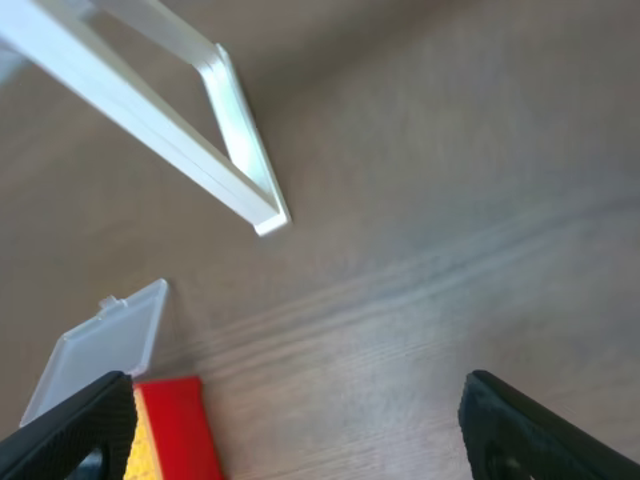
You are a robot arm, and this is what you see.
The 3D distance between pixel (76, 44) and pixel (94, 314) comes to 0.26 metres.
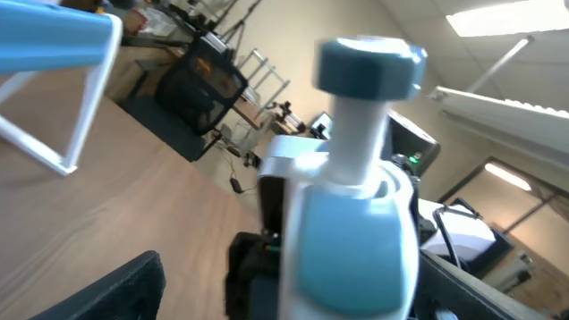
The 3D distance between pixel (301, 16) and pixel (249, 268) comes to 4.44 metres.
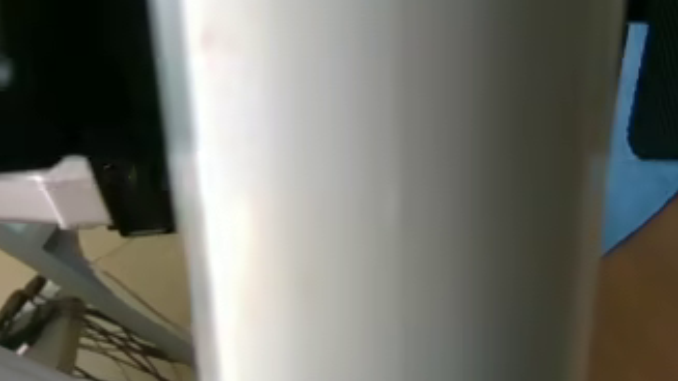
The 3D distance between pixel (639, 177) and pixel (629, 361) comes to 0.14 metres.
